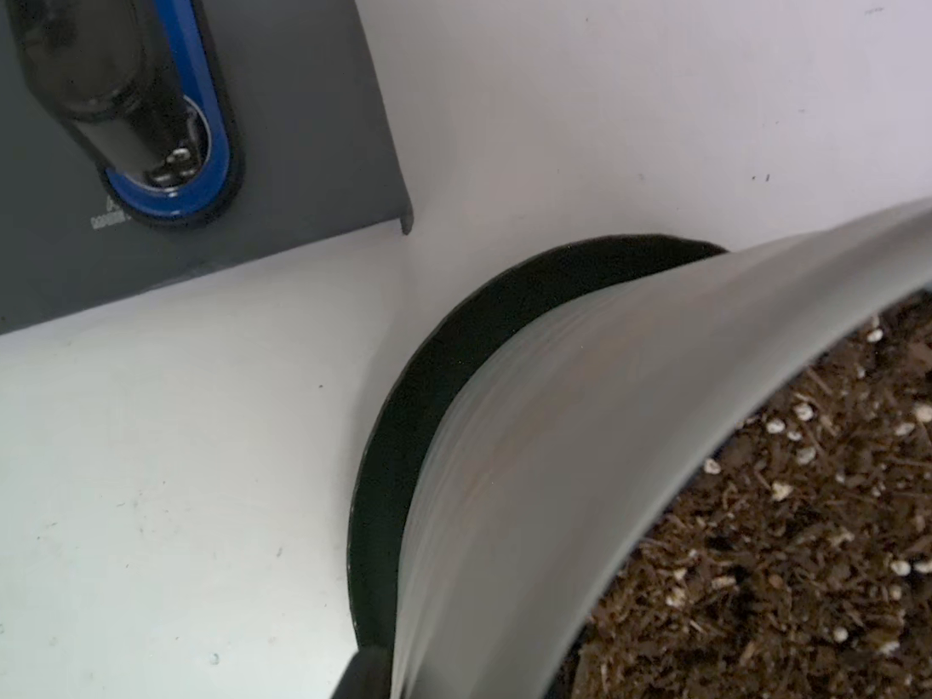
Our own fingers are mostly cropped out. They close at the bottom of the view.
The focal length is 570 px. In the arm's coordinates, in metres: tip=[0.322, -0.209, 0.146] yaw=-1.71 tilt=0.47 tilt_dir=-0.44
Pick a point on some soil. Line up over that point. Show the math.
Soil: at (782, 615)
Where the gripper would land: (401, 479)
Offset right in the image ≈ 0.111 m
Offset up in the image ≈ -0.027 m
Image right, in the arm's axes = (cos(yaw), sin(yaw)) = (cos(-1.71), sin(-1.71)) = (-0.139, -0.990)
Image up, in the arm's axes = (-sin(yaw), cos(yaw)) = (0.990, -0.139)
Move = offset right · image right + offset up · image up = 0.111 · (-0.139, -0.990) + (-0.027) · (0.990, -0.139) = (-0.042, -0.106) m
Goal = tip + move = (0.322, -0.209) + (-0.042, -0.106) = (0.280, -0.315) m
Length of the move = √((-0.042)² + (-0.106)²) = 0.114 m
Already lined up (within 0.02 m)? 0.114 ≥ 0.02, so no
